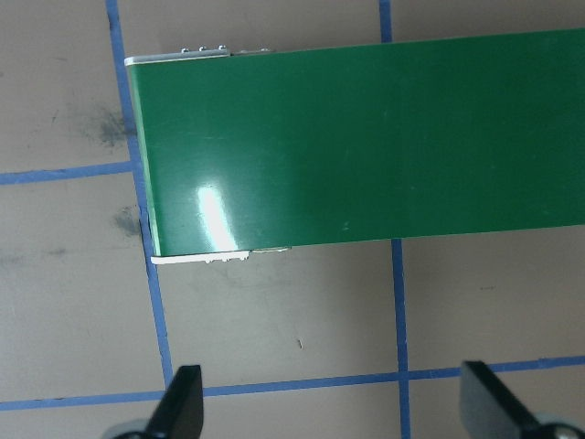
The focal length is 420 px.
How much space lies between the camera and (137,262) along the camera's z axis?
419mm

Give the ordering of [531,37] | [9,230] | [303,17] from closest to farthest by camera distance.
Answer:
[531,37], [303,17], [9,230]

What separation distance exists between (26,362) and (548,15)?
61.1 centimetres

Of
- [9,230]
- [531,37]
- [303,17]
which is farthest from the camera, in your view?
[9,230]

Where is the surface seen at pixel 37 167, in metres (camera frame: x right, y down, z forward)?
(-0.250, -0.047, 0.404)

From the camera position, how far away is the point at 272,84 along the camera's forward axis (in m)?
0.326

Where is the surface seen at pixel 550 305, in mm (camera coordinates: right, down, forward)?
(254, 88, 422)

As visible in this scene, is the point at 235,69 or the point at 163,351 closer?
the point at 235,69

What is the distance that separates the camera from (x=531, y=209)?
33.8cm

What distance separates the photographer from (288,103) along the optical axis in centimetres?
32.8

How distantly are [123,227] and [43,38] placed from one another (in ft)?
0.613

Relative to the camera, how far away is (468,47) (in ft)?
1.055

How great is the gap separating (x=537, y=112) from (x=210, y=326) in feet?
1.152

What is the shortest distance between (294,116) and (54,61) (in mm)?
239

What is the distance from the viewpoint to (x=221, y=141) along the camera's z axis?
0.333 metres

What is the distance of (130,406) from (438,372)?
1.064ft

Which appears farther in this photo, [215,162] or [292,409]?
[292,409]

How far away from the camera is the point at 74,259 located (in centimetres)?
41.9

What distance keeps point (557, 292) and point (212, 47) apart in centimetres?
40.9

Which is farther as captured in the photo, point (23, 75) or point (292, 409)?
point (292, 409)

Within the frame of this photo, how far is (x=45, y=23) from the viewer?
38.3 centimetres

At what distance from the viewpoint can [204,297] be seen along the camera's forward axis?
1.392 ft

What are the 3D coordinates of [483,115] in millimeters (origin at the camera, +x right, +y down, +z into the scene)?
(144, -79, 329)
